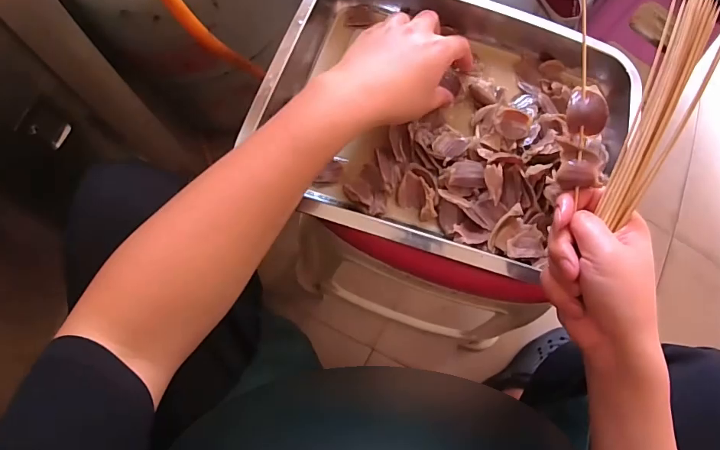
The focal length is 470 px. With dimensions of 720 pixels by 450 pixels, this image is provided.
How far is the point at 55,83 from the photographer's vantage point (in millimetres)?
434

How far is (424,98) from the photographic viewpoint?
36.8 centimetres

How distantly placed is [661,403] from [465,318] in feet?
1.994

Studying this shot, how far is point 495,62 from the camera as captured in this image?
460 millimetres

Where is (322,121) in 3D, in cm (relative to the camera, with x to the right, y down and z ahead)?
(-2.6, -7.0, 31.3)

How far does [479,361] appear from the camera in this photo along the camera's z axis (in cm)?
85.8

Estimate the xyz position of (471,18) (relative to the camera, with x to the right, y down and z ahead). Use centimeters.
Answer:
(12.1, -22.3, 46.6)

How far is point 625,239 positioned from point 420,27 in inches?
9.37

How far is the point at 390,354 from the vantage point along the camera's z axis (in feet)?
2.853

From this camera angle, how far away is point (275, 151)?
0.300m

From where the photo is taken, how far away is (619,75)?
1.364 ft

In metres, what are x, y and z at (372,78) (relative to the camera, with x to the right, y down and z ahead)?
(0.009, -0.109, 0.338)

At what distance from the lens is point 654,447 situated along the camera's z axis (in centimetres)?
25.4

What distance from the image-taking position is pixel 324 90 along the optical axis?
0.327 m
